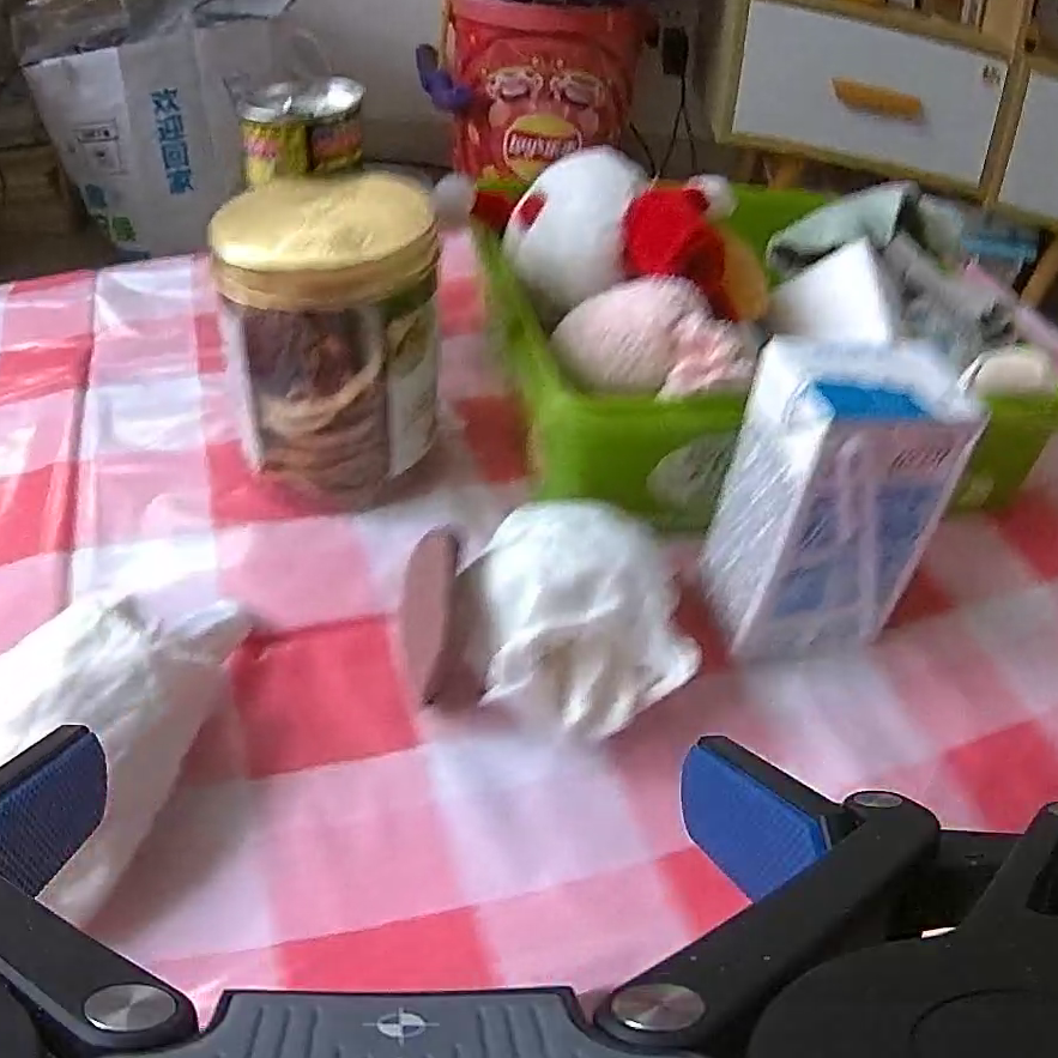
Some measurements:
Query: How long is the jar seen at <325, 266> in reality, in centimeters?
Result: 12.7 centimeters
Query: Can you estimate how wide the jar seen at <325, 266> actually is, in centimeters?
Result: 7.6 centimeters
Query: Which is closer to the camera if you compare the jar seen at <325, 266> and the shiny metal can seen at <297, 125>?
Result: The jar
